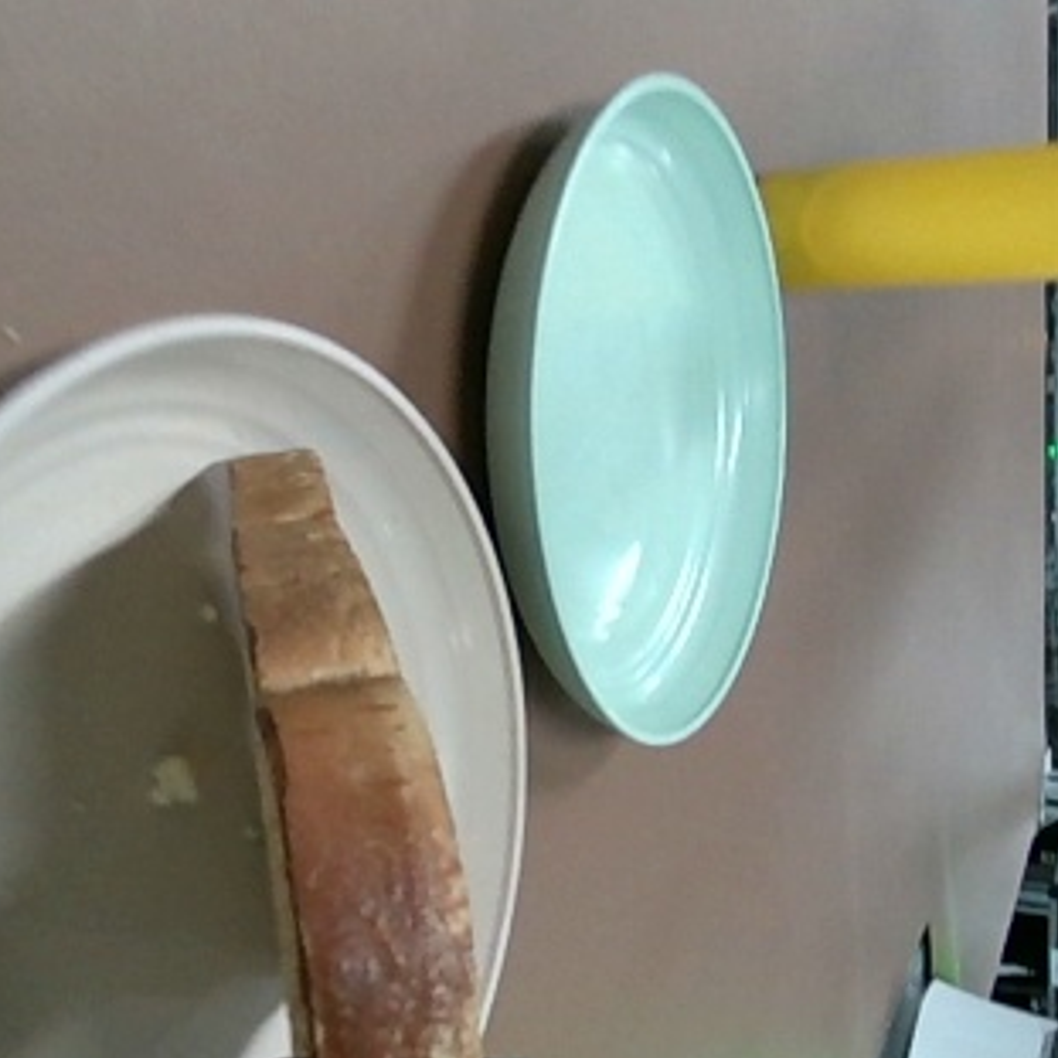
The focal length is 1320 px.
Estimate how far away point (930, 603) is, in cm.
90.2
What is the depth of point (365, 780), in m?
0.142
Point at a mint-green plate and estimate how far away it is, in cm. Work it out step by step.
Location: (641, 348)
Edge pixels: (636, 83), (636, 736)
Size in pixels = 736 − 83 = 653 px
Real size ≈ 19.7 cm
Distance from the camera = focal length × real size ÷ size in pixels = 1320 × 19.7 ÷ 653 = 39.8 cm
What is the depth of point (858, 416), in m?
0.704
